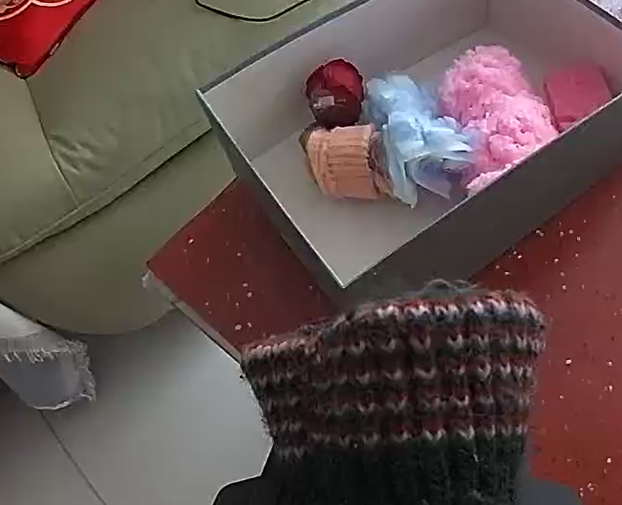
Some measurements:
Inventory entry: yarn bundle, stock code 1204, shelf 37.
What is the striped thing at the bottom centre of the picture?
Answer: A knitted cuff or fabric
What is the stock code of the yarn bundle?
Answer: Stock code 1204
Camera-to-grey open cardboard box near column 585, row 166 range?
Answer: 14.9in
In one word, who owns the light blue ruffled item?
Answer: Unknown
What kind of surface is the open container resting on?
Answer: A red speckled surface
